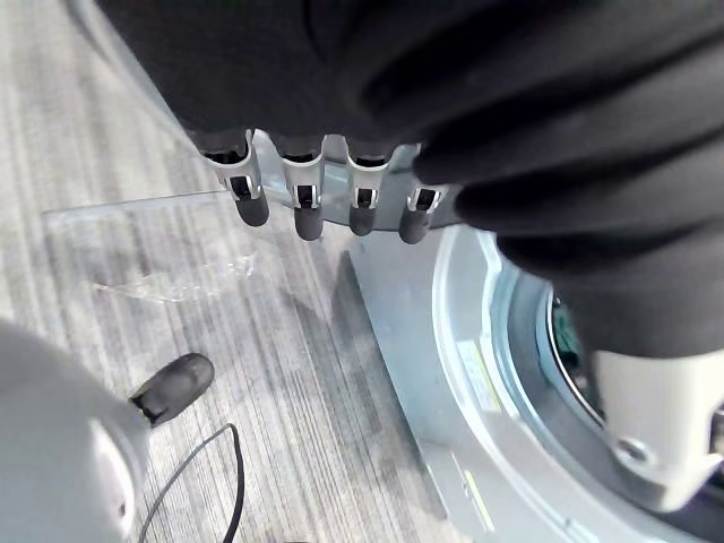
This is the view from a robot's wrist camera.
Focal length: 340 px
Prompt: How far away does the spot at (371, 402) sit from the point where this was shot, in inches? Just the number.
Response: 23.9

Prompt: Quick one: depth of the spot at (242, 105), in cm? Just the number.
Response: 8.1

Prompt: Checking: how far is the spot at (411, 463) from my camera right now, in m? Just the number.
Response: 0.604

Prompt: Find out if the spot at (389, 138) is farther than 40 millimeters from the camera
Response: Yep.

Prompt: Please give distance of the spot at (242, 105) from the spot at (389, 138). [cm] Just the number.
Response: 3.6

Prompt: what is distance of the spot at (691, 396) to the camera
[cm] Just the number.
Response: 9.1

